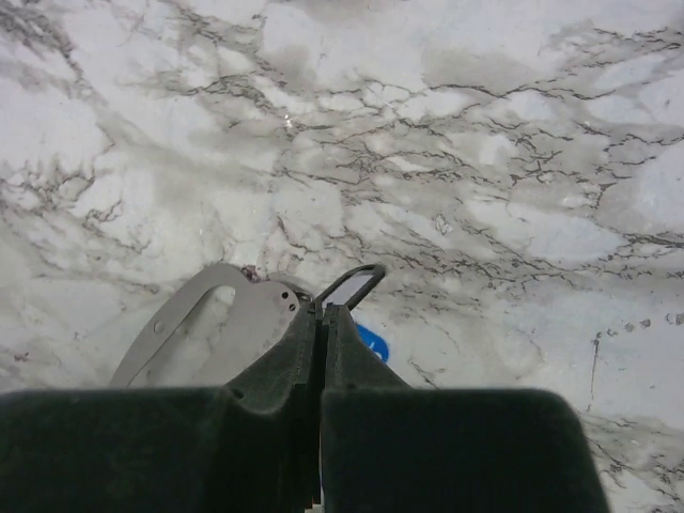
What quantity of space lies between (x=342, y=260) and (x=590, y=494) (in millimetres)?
212

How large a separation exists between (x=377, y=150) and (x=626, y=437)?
201 mm

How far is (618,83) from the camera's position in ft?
0.640

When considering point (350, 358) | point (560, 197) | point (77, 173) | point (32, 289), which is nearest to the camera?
point (350, 358)

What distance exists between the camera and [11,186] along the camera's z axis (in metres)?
0.283

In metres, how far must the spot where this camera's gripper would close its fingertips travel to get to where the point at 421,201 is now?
0.101

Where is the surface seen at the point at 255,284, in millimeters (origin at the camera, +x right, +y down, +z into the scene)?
(-53, 15, 251)

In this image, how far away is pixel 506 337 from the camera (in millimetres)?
224

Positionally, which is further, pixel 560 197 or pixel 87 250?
pixel 87 250

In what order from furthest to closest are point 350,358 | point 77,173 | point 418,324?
point 77,173 > point 418,324 > point 350,358

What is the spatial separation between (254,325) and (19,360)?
0.661 ft

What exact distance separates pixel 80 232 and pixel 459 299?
246mm

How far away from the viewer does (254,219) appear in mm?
246

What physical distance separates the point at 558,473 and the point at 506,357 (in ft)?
0.701

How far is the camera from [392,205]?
227 millimetres

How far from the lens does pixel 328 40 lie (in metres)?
0.222

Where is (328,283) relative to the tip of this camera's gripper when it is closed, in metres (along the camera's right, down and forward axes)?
(-0.004, -0.006, 0.093)

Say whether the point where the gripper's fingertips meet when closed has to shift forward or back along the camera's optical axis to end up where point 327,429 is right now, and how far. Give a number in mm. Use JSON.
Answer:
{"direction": "back", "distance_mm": 118}

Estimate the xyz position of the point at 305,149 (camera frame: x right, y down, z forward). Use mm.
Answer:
(-22, -61, 233)

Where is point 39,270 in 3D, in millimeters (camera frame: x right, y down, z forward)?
(-214, 8, 289)

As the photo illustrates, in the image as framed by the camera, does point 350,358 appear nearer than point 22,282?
Yes

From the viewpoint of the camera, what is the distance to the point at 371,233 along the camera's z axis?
0.232 meters

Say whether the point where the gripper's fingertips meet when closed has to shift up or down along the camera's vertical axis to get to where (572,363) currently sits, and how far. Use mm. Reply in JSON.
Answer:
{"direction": "down", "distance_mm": 35}

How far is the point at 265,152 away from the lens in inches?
9.40

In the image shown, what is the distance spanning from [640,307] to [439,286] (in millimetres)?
99

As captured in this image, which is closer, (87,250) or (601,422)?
(601,422)

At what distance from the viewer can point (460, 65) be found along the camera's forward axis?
20.9cm
